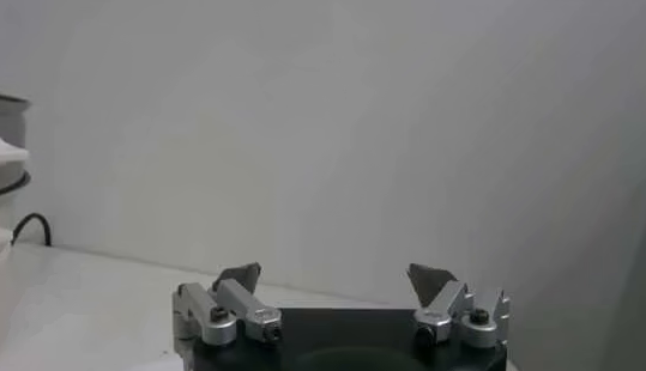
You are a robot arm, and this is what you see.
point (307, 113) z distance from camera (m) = 0.526
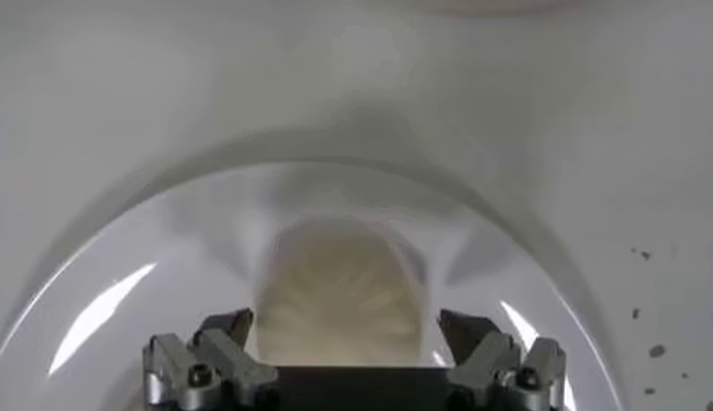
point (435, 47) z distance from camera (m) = 0.275
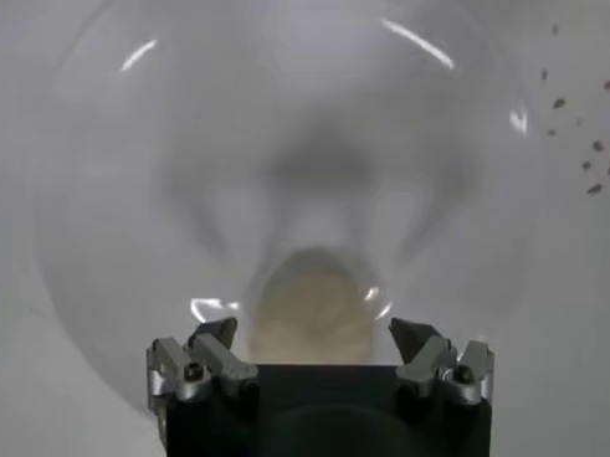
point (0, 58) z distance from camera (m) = 0.262
